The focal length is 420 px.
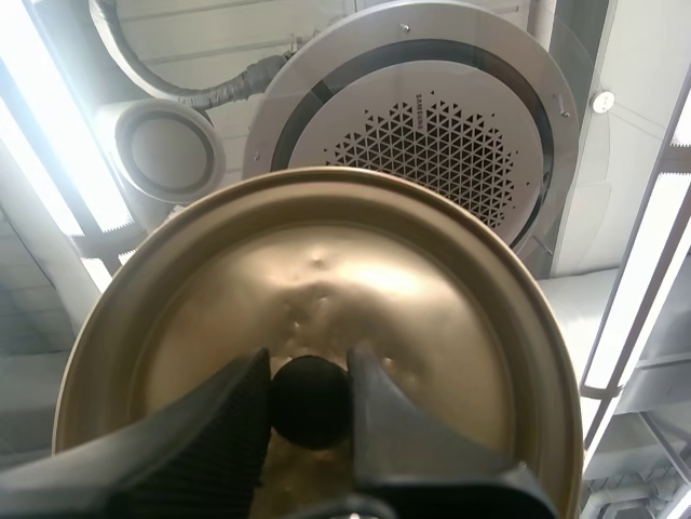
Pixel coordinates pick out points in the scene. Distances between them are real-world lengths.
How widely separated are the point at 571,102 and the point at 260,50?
48.00 inches

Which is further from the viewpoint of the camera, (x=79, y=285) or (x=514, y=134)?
(x=79, y=285)

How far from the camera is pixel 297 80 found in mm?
994

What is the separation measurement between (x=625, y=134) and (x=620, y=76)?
0.718 ft

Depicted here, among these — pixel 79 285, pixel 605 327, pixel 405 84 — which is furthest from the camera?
pixel 79 285

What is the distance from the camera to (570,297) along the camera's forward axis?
1.92 m

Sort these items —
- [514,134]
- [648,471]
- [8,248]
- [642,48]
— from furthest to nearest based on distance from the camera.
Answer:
[648,471] > [8,248] > [642,48] > [514,134]

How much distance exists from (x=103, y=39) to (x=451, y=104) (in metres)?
1.00

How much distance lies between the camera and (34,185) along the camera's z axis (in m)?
1.11

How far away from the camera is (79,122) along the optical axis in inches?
42.77

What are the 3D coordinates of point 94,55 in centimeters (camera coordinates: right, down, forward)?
(-75.8, -59.4, 121.7)

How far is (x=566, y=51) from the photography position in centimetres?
105.8

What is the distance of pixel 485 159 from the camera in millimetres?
1120

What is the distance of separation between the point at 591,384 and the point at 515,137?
4.099 feet

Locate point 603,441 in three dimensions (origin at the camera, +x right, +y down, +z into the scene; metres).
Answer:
(1.682, 1.234, 2.800)

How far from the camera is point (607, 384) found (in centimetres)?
176.8

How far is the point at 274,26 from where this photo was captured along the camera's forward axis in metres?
1.64

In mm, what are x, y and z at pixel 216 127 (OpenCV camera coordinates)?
(-404, -388, 1236)

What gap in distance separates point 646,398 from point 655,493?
1489mm

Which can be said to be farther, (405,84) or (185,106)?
(185,106)

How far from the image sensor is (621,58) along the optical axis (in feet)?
4.71

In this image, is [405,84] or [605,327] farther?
[605,327]

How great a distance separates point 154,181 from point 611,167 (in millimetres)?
1470
